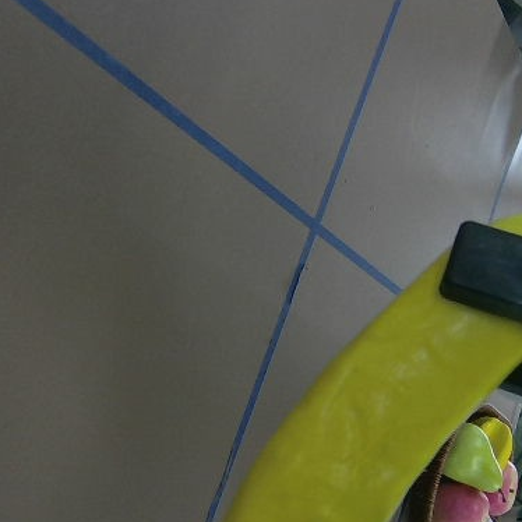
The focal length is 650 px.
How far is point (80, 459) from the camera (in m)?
0.43
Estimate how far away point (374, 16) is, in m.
0.61
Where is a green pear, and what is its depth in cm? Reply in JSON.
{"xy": [471, 464], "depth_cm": 82.1}
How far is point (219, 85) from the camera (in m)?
0.47
